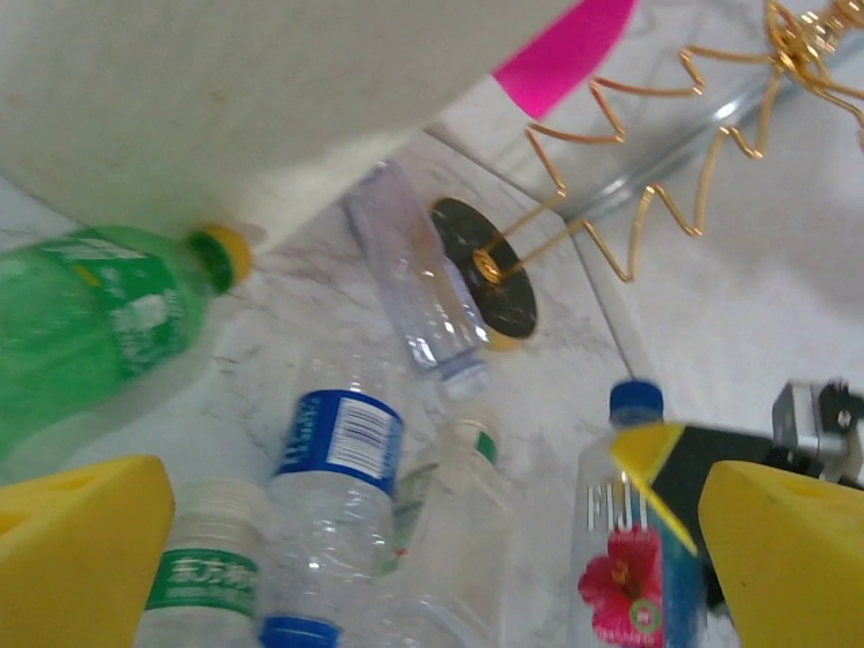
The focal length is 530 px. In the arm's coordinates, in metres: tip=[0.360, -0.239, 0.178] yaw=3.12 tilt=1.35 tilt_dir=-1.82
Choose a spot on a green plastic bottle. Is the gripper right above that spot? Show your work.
Green plastic bottle: at (103, 303)
Where the gripper would land: (102, 630)
Gap right in the image ≈ -0.055 m
Gap up in the image ≈ 0.080 m
Image right, in the arm's axes = (cos(yaw), sin(yaw)) = (cos(3.12), sin(3.12)) = (-1.000, 0.022)
Image up, in the arm's axes = (-sin(yaw), cos(yaw)) = (-0.022, -1.000)
Move = gap right × image right + gap up × image up = -0.055 × (-1.000, 0.022) + 0.080 × (-0.022, -1.000) = (0.053, -0.081) m
New position = tip + move = (0.360, -0.239) + (0.053, -0.081) = (0.413, -0.320) m
Distance to move = √(0.053² + (-0.081)²) = 0.097 m
Lined up (within 0.02 m)? 0.097 ≥ 0.02, so no
